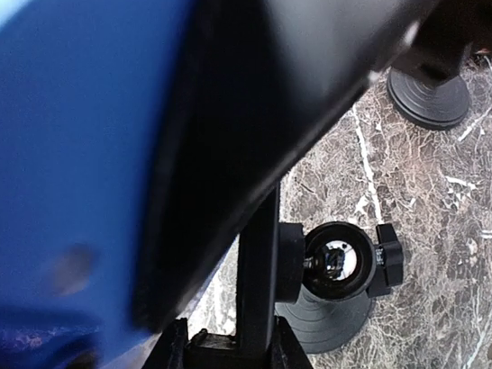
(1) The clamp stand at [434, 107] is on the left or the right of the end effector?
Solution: right
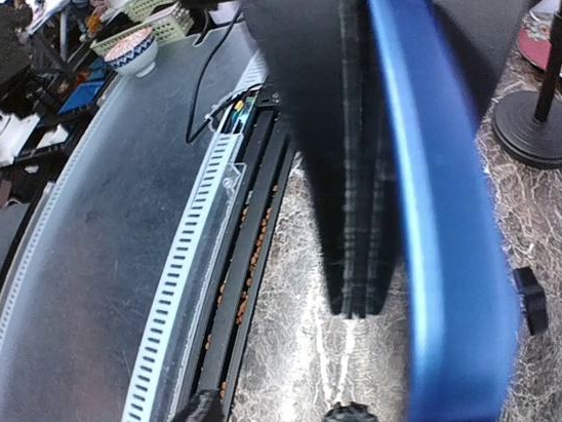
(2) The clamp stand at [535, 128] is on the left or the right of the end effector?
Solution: right
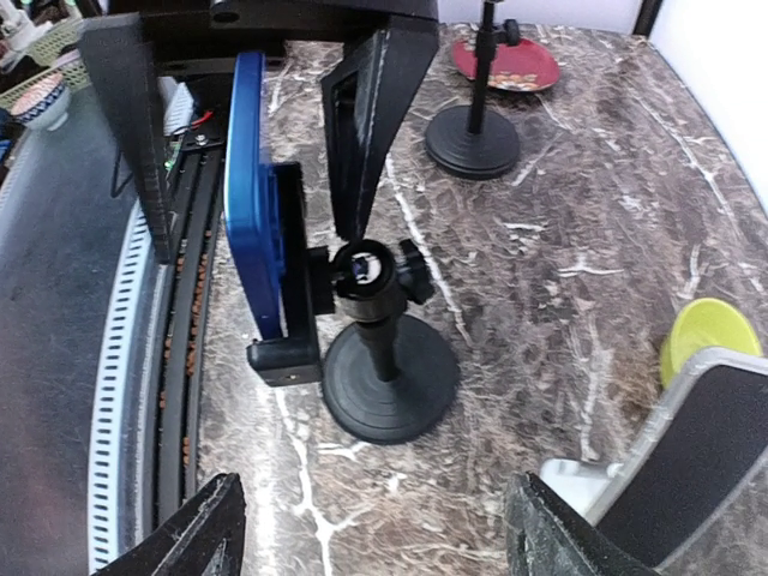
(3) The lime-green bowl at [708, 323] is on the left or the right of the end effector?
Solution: right
